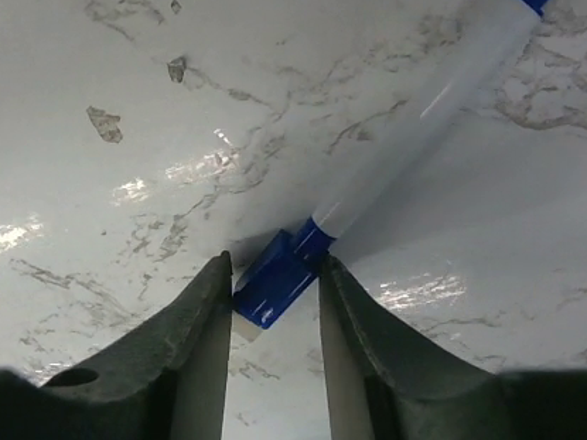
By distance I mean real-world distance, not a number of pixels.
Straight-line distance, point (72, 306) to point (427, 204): 0.109 m.
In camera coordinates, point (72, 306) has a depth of 0.168 m.
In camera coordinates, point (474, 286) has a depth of 0.152 m.
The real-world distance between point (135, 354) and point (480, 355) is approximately 0.112 m.
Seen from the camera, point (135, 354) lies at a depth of 0.084 m.
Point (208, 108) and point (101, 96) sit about 0.028 m from each other.
